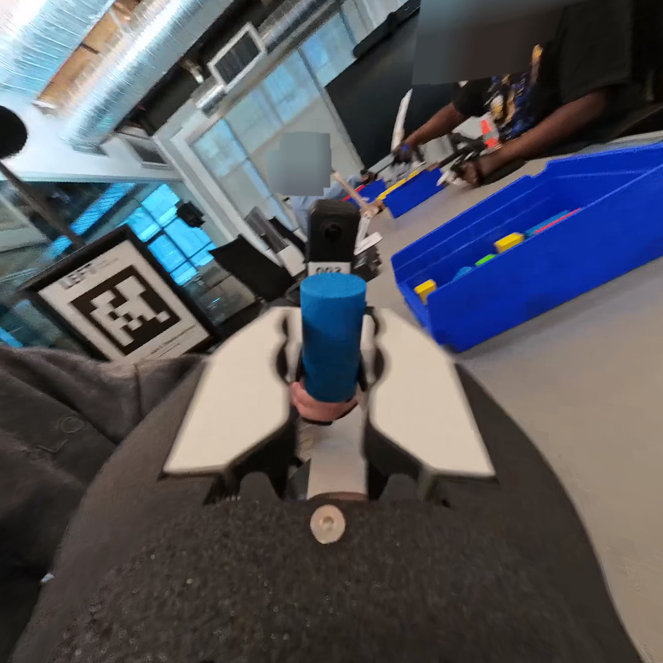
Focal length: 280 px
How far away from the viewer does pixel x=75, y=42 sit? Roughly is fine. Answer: It's about 206 cm away.
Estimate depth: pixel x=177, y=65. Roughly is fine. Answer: Roughly 339 cm.
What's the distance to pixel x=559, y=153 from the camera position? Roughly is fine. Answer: Maybe 94 cm.
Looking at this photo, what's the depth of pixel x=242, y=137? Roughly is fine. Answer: 434 cm from the camera.
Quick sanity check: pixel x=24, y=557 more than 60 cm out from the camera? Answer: no
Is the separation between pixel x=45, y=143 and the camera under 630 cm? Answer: yes
